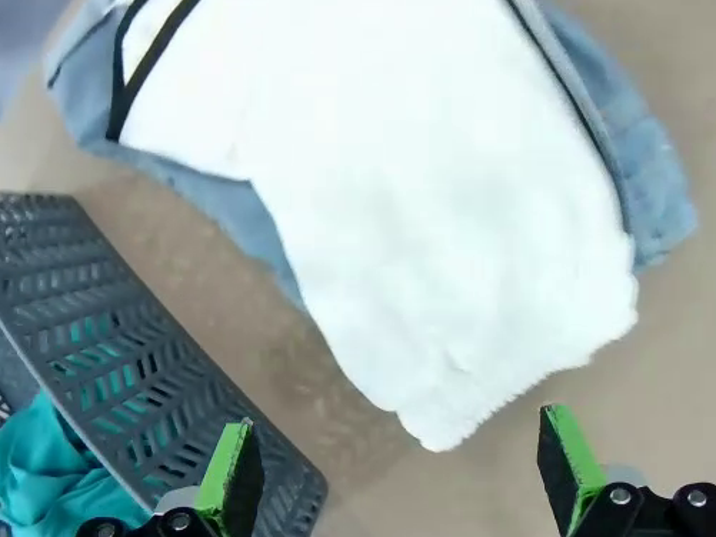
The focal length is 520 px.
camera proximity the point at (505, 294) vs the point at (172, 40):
the point at (505, 294)
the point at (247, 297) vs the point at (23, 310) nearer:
the point at (23, 310)
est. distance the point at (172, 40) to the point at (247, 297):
0.155 metres
